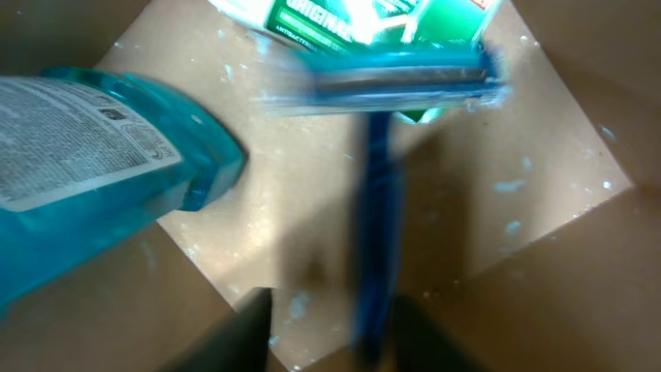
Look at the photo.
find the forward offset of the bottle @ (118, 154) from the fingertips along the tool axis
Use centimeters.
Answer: around 2.1 centimeters
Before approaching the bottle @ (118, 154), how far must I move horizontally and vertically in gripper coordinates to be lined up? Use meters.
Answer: left 0.062 meters, up 0.038 meters
